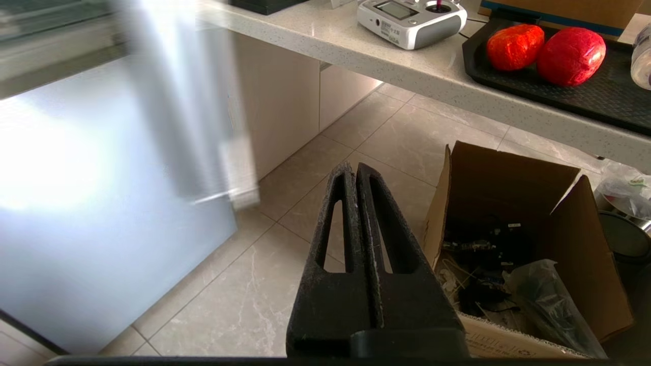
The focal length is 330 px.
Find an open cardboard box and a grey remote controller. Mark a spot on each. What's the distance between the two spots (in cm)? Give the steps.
Open cardboard box: at (513, 243), depth ≈ 120.5 cm
Grey remote controller: at (412, 18), depth ≈ 59.5 cm
Offset across the image ≈ 75.9 cm
Depth offset = 120.5 − 59.5 = 61.0 cm
Straight-line distance = √(offset across the image² + depth offset²) = √(75.9² + 61.0²) = 97.4 cm
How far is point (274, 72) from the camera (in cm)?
123.0
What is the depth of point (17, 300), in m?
0.746
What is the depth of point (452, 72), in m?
0.545
